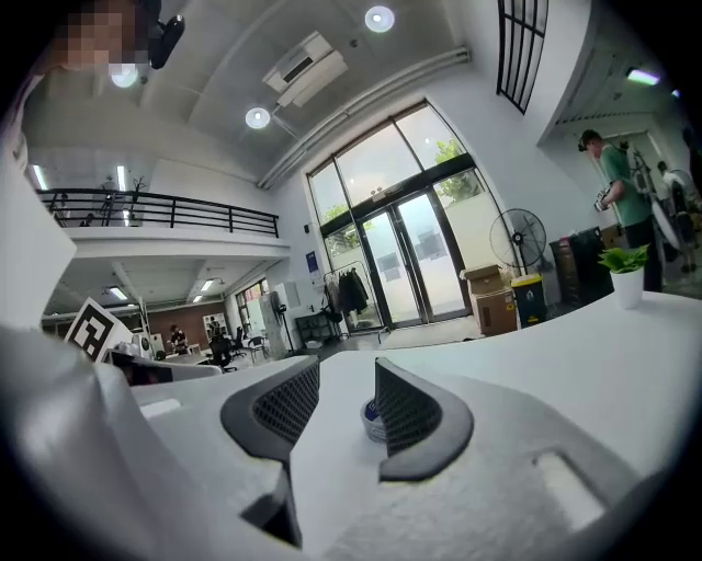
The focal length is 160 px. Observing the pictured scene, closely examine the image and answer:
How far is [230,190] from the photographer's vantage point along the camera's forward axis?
3462 millimetres

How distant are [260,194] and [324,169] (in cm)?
196.3

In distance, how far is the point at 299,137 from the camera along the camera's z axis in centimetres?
345.8

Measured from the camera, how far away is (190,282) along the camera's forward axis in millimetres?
3890

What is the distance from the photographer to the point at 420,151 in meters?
2.628

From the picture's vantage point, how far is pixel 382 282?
128.93 inches

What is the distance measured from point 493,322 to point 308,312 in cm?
352.7

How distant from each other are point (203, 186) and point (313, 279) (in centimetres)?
346.4

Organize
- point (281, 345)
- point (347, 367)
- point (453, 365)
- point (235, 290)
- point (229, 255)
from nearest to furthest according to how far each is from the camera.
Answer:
point (453, 365), point (347, 367), point (229, 255), point (281, 345), point (235, 290)

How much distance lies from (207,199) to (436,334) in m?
5.230

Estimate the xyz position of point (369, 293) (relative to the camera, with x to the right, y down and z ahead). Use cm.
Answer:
(47.1, 32.7, 334.6)

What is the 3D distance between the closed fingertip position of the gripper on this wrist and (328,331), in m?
3.637

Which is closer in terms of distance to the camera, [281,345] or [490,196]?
[490,196]

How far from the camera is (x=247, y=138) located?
339.9cm

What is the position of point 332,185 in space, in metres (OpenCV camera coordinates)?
(-0.316, -2.237, 3.769)

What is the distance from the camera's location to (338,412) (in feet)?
1.008

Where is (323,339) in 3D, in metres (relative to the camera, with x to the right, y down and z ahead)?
(-0.506, 1.378, 3.544)

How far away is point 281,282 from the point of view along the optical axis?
14.681 ft

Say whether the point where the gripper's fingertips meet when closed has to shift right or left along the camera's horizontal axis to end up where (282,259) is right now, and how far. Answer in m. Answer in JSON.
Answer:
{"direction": "left", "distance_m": 1.697}

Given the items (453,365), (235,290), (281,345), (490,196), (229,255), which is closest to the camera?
(453,365)

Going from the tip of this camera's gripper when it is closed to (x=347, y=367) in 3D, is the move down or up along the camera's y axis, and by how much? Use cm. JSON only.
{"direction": "down", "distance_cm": 25.7}

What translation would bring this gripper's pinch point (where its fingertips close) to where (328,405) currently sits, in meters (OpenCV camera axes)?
(-0.034, 0.257, 0.234)

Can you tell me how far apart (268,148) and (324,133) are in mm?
2099

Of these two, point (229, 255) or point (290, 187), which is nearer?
point (229, 255)

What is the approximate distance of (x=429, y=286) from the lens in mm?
2791

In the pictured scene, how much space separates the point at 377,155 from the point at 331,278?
2896 millimetres

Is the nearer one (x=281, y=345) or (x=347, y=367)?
(x=347, y=367)
